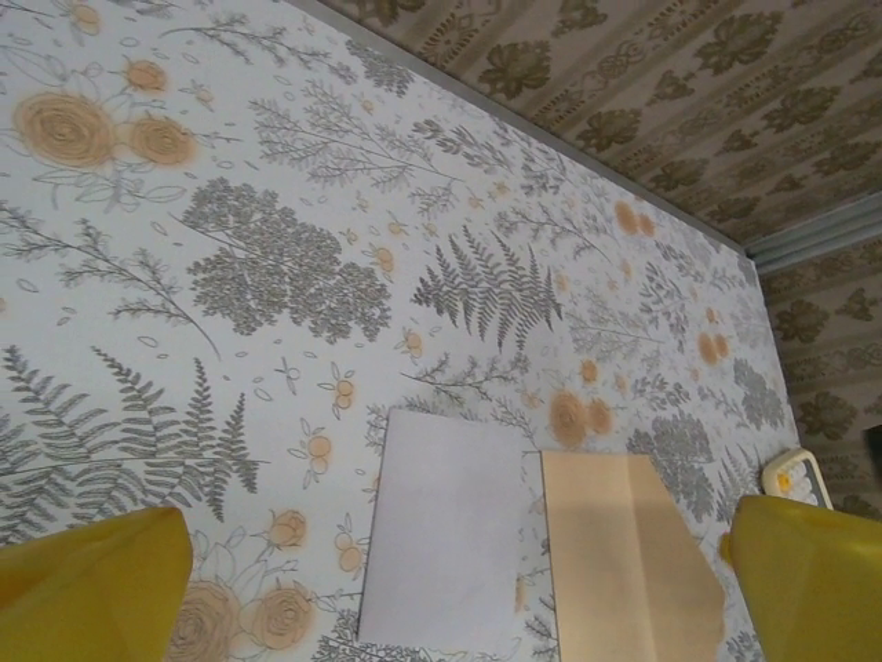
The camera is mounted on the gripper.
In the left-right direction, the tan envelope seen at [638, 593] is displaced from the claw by 149 mm right.
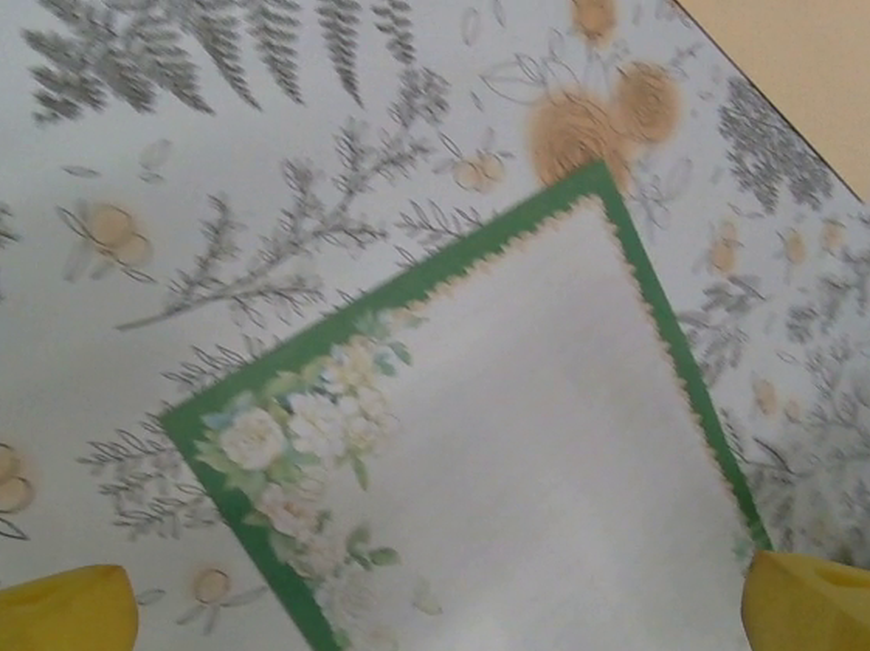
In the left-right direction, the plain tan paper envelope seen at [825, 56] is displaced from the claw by 186 mm right.
